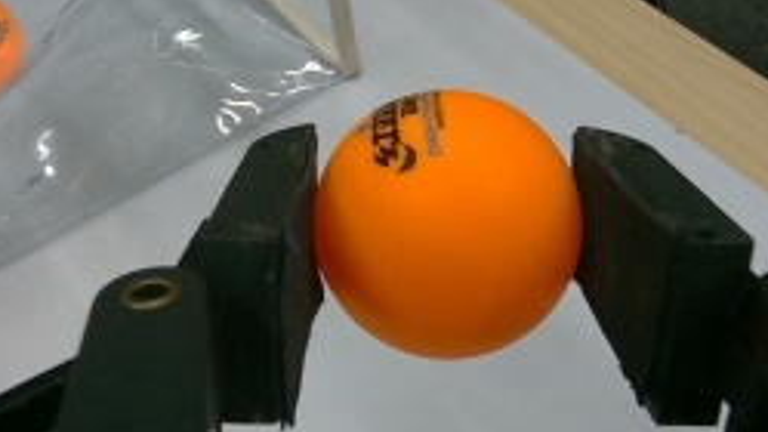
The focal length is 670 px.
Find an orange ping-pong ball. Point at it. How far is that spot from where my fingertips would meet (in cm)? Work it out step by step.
Where the fingertips would meet: at (443, 180), depth: about 11.2 cm
Orange ping-pong ball: at (448, 226), depth: about 8.2 cm
Ahead = object depth - fingertip depth = 8.2 - 11.2 = -3.0 cm
Right of the fingertips: about -0.2 cm
Down from the fingertips: about 0.4 cm
Straight-line distance = sqrt(ahead^2 + right^2 + down^2) = sqrt((-3.0)^2 + (-0.2)^2 + 0.4^2) = 3.0 cm
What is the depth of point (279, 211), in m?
0.077
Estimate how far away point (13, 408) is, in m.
0.064
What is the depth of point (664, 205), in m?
0.076
